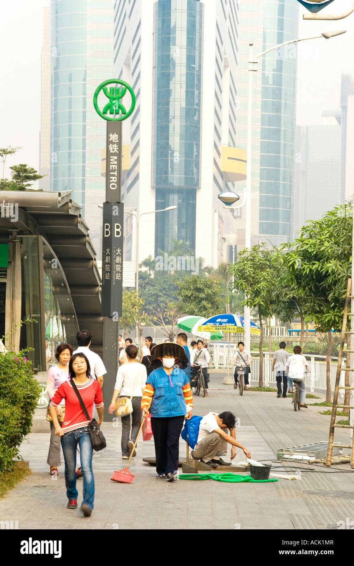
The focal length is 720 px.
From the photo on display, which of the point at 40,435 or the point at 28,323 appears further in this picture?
the point at 28,323

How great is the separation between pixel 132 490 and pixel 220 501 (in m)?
1.03

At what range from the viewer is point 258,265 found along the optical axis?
26.8m

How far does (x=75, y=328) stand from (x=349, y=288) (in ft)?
38.4

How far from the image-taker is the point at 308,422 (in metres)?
15.1

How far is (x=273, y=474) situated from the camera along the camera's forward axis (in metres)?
8.91

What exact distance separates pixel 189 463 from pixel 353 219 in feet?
17.3

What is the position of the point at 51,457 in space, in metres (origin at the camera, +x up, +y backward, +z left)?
(-2.06, -8.52, 1.49)

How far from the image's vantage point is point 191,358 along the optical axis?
23844mm

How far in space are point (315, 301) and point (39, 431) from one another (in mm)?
6411

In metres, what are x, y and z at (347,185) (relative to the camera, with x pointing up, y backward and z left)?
(2.20, -16.25, -3.85)

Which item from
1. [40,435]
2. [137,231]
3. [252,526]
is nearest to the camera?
[252,526]

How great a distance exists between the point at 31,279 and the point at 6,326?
3.65 ft

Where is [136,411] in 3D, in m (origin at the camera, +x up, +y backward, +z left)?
(-1.77, -9.91, 0.56)

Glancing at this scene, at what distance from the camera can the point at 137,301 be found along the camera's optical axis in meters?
65.5

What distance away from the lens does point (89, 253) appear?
58.7ft

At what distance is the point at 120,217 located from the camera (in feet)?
47.2

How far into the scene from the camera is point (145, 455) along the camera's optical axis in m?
10.5

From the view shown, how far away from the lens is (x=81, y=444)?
6.62 m

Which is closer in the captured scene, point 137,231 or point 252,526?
point 252,526

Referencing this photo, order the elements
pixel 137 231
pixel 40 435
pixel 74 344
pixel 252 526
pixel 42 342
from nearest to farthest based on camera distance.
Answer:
1. pixel 252 526
2. pixel 40 435
3. pixel 42 342
4. pixel 74 344
5. pixel 137 231

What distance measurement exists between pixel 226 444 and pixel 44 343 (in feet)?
21.4

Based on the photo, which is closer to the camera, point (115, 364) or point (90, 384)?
point (90, 384)
